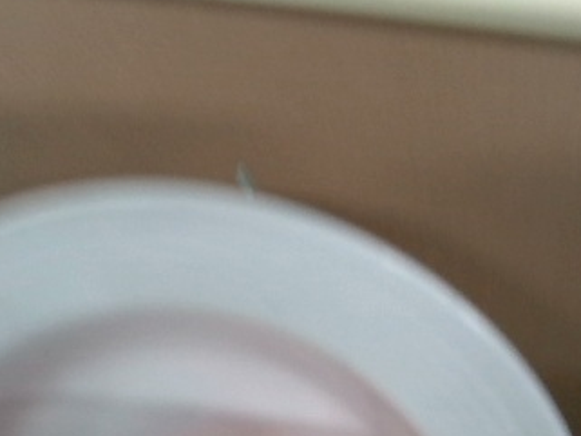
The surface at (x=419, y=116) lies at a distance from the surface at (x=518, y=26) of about 0.030 meters.
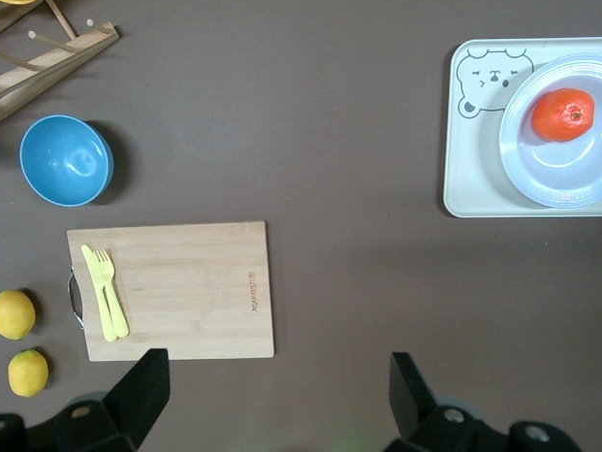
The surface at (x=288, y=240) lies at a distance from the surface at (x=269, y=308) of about 0.122 meters.
